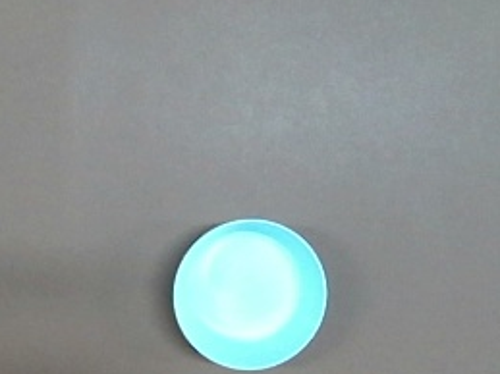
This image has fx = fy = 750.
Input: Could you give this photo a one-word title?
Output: Bowl
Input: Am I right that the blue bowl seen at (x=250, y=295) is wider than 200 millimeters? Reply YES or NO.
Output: NO
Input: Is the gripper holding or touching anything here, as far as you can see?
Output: No, no gripper is visible
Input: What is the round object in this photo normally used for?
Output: Holding food
